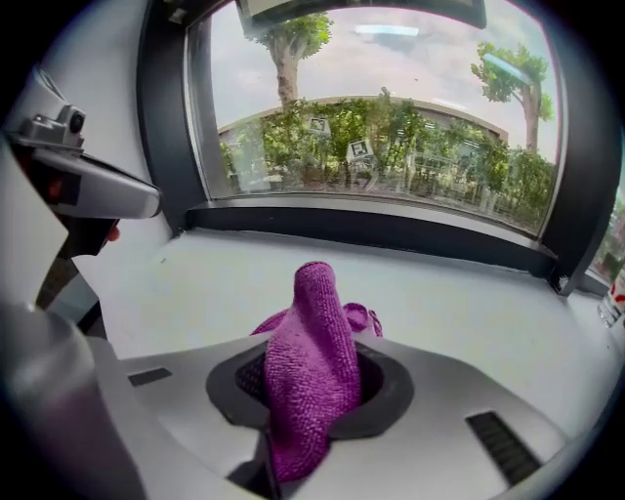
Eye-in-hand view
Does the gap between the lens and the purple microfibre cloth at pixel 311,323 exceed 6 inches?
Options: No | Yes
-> No
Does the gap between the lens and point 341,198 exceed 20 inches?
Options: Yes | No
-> No
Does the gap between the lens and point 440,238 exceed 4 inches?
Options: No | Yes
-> Yes
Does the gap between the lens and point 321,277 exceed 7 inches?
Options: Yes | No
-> No
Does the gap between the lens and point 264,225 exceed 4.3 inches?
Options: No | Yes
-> Yes
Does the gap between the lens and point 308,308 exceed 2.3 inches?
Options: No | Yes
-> Yes
